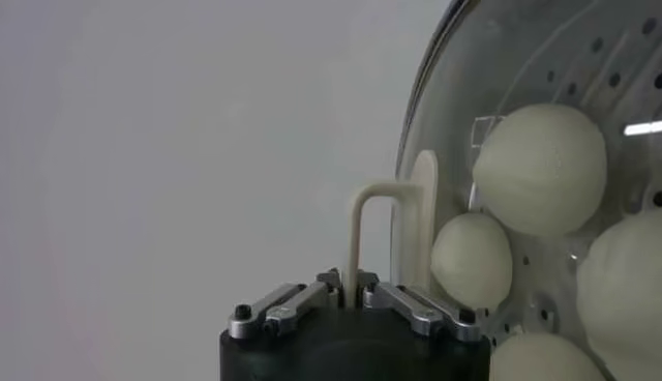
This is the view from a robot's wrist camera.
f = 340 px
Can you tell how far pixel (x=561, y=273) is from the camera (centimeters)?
around 21.2 cm

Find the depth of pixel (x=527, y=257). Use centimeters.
around 24.2 cm

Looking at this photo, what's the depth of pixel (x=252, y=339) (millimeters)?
around 146 mm

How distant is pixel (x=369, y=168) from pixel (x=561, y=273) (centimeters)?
around 30.9 cm

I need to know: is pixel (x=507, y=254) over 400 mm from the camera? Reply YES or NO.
NO

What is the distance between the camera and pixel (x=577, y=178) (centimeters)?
around 16.9 cm

